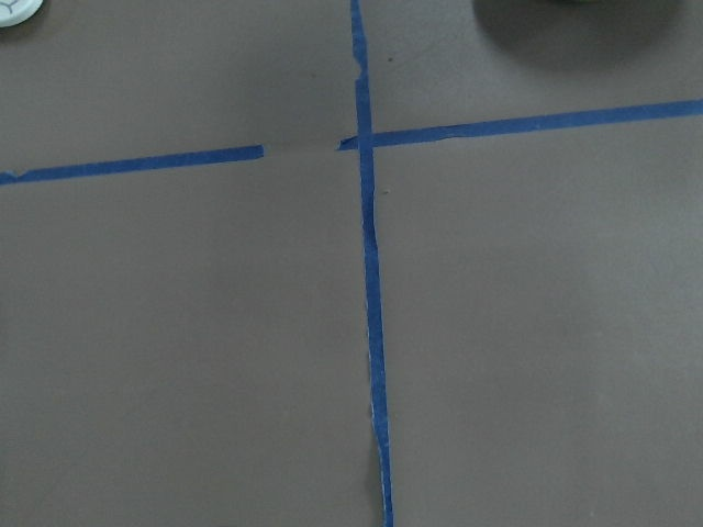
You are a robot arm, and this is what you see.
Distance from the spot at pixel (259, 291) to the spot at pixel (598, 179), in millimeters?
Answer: ~231 millimeters.
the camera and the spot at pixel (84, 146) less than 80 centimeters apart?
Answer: Yes.
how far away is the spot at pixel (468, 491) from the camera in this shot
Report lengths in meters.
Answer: ~0.310 meters.
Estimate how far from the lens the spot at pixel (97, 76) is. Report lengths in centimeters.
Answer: ~38.4 centimeters.
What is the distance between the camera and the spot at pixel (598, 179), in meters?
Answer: ~0.322 meters.
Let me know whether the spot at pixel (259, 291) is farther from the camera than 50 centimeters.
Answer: No.
